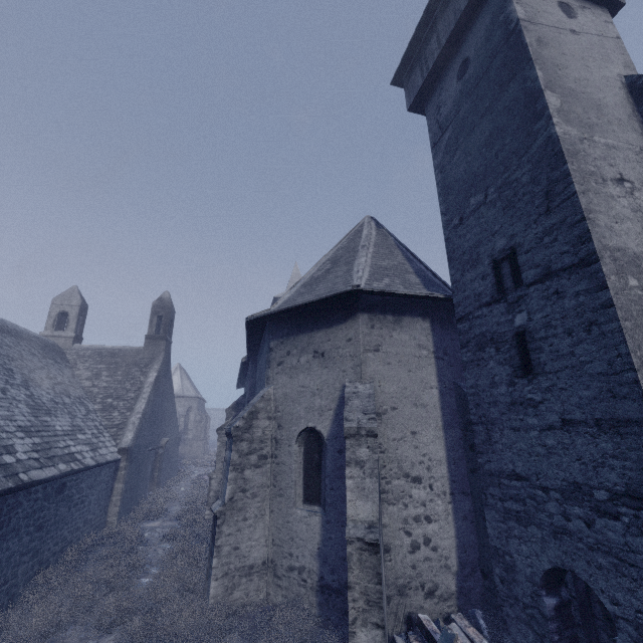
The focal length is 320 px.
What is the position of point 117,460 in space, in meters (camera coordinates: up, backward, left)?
(-5.79, -13.38, 8.51)

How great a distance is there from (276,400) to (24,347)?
45.5ft

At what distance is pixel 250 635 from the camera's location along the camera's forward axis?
20.1 ft

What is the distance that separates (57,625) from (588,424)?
1083 centimetres

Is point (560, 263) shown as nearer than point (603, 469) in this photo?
No

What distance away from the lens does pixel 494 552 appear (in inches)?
248

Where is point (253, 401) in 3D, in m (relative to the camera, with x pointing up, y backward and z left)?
(-2.28, -9.18, 1.94)

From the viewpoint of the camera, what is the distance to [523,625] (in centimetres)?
559

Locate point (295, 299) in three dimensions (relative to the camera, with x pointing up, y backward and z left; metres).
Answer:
(0.66, -9.84, 0.78)

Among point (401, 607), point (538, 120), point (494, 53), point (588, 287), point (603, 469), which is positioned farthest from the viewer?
point (494, 53)

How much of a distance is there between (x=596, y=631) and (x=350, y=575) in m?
3.98

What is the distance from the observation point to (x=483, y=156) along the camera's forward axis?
735 cm

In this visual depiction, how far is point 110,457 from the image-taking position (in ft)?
41.7

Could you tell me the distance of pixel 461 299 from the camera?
7773mm

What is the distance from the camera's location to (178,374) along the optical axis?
4316 centimetres

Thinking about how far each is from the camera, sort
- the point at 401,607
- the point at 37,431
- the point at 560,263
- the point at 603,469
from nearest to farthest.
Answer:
the point at 603,469
the point at 560,263
the point at 401,607
the point at 37,431

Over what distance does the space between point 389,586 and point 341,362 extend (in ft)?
15.5

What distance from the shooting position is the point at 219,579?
7352 mm

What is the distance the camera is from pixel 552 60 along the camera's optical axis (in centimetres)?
637

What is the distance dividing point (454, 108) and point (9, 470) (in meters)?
14.2

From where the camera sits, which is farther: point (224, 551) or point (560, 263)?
point (224, 551)

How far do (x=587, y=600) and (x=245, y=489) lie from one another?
6936mm

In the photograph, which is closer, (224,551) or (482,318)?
(482,318)
